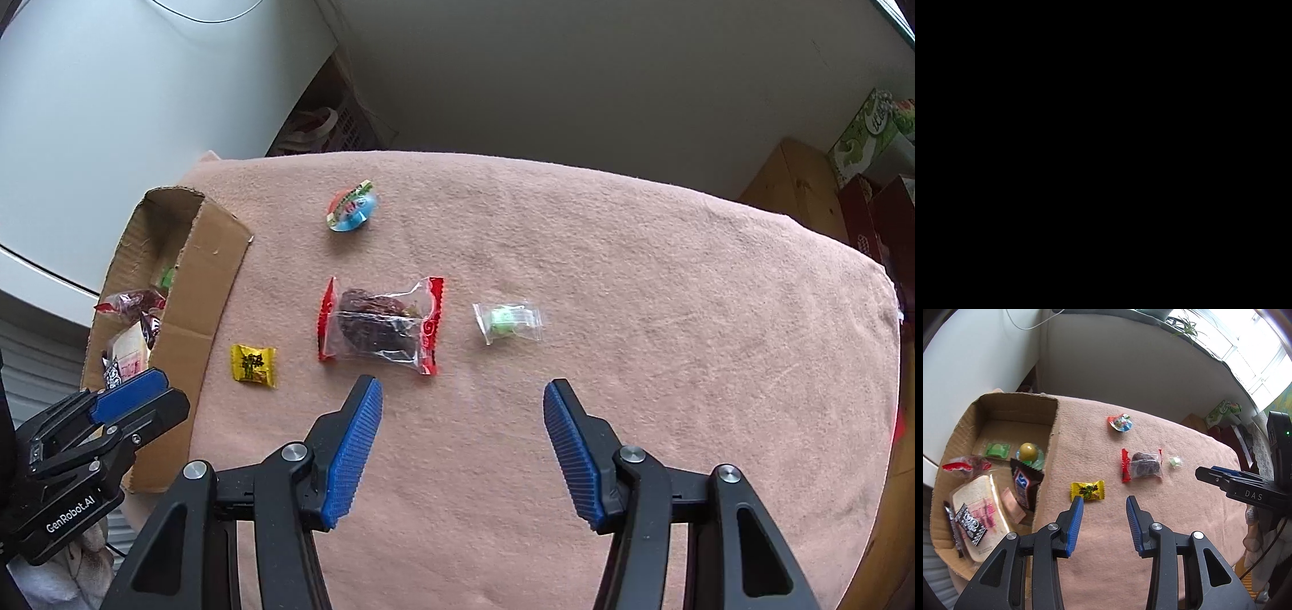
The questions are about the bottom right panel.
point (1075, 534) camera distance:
83 millimetres.
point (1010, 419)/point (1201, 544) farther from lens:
Point (1010, 419).
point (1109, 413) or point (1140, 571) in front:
Point (1140, 571).
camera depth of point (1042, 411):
196 millimetres.
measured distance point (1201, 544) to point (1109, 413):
261 millimetres.
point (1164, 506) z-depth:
225 millimetres.
